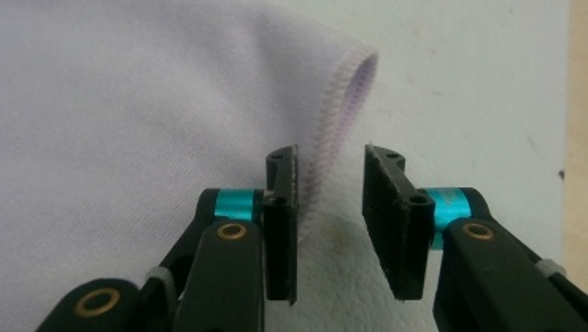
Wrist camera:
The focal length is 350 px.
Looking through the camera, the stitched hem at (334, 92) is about 11.4 cm away.
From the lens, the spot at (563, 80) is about 15.0 cm away.
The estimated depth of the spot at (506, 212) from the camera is 11.9 cm.
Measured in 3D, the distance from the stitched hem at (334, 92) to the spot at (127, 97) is 7.1 cm.
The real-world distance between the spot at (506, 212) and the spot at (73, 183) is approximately 14.8 cm.
